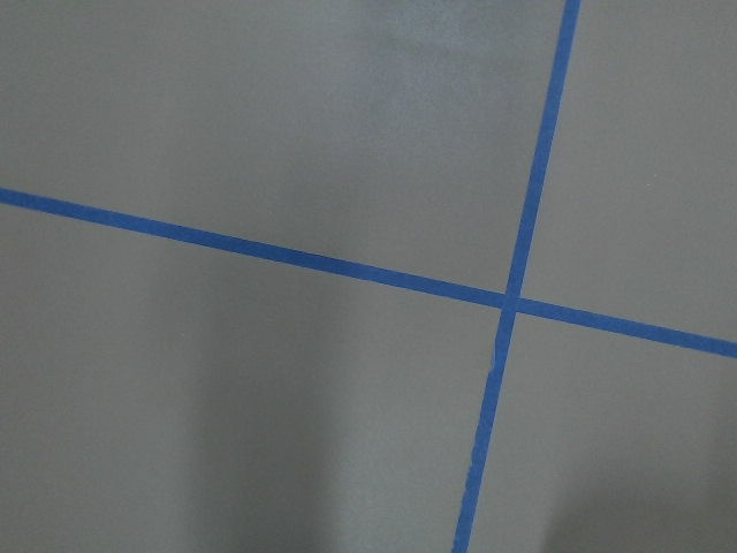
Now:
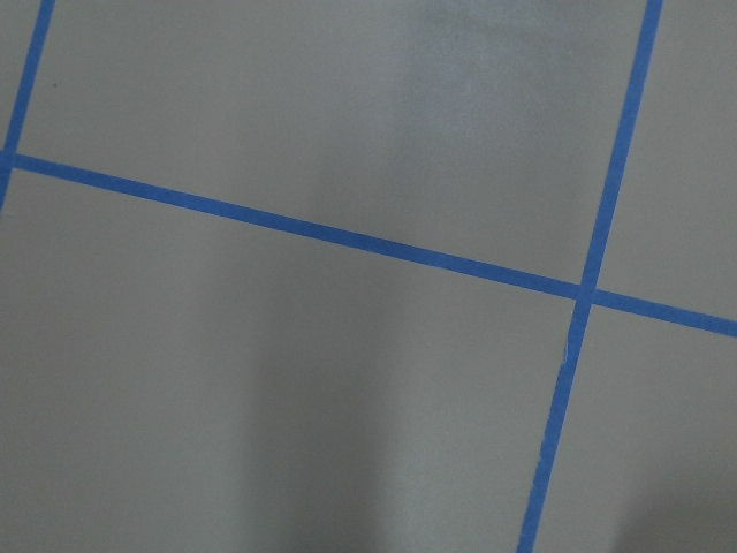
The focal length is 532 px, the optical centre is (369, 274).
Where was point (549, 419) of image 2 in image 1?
[479, 425]
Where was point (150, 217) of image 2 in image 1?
[78, 236]
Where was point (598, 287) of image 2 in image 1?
[522, 296]
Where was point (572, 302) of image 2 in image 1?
[498, 311]
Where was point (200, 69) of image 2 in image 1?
[127, 87]
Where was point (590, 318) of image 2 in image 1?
[515, 326]
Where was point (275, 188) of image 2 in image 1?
[206, 205]
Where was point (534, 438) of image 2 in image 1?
[466, 443]
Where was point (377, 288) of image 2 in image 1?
[309, 302]
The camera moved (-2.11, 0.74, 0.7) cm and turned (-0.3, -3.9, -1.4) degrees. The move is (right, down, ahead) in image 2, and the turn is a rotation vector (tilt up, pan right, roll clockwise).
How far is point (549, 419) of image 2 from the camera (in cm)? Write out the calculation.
Match in image 1: (479, 425)
Lens distortion: small
Without the rotation = (479, 425) rotated by (0.3, 3.9, 1.4) degrees = (513, 428)
Parallax in x = 513 - 549 = -36 px
Pixels from centre = 513 - 369 = 144 px
Depth = (focal length · move right - pixels from centre · move ahead) / parallax = (532 · (-2.11) - 144 · 0.7) / (-36) = (-1122.52 - 100.8) / (-36) = -1223.32 / (-36) = 34.0 cm
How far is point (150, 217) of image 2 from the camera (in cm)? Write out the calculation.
Match in image 1: (78, 236)
Lens distortion: small
Without the rotation = (78, 236) rotated by (0.3, 3.9, 1.4) degrees = (124, 228)
Parallax in x = 124 - 150 = -26 px
Pixels from centre = 124 - 369 = -245 px
Depth = (focal length · move right - pixels from centre · move ahead) / parallax = (532 · (-2.11) - (-245) · 0.7) / (-26) = (-1122.52 - (-171.5)) / (-26) = -951.02 / (-26) = 36.6 cm
